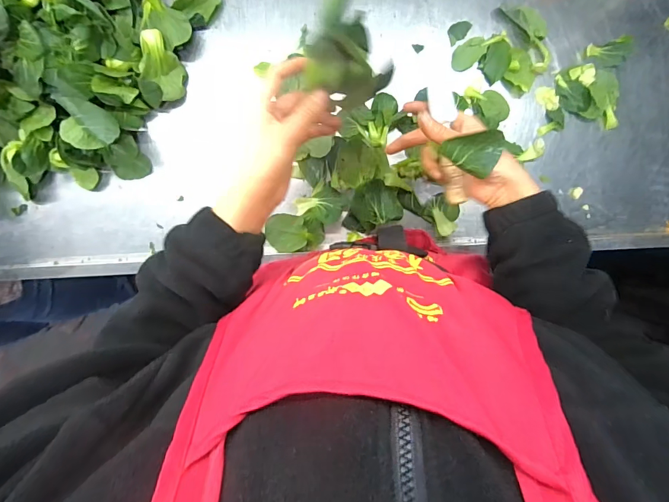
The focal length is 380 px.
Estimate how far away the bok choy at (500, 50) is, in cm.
59.0
